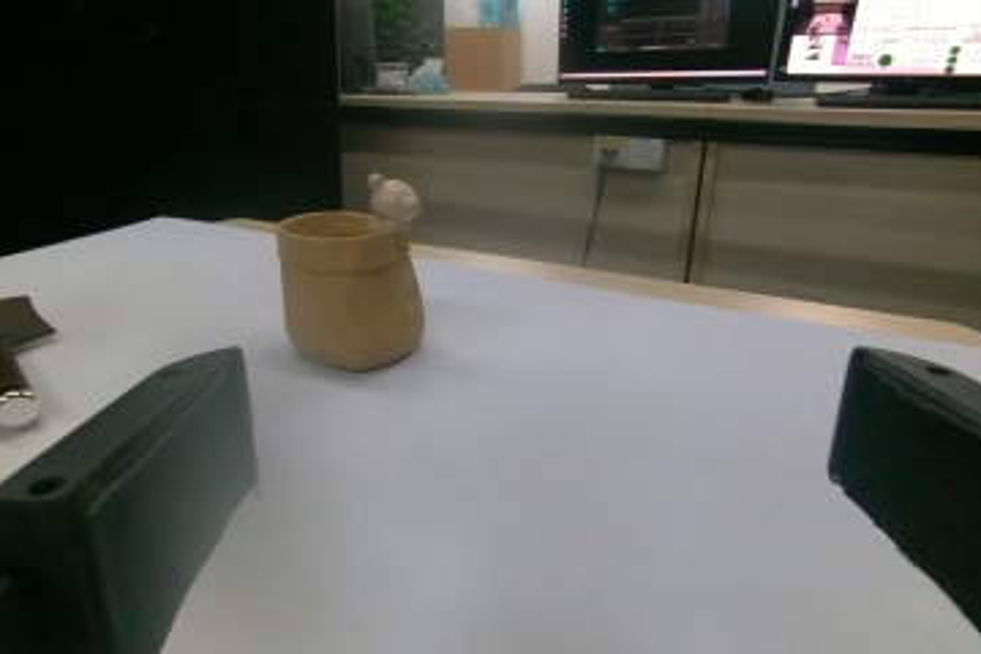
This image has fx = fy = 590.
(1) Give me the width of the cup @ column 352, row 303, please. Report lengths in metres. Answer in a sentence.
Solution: The cup @ column 352, row 303 is approximately 0.075m in width.
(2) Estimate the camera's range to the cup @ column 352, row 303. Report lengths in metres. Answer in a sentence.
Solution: From the viewpoint of this photo, the cup @ column 352, row 303 is 0.325m away.
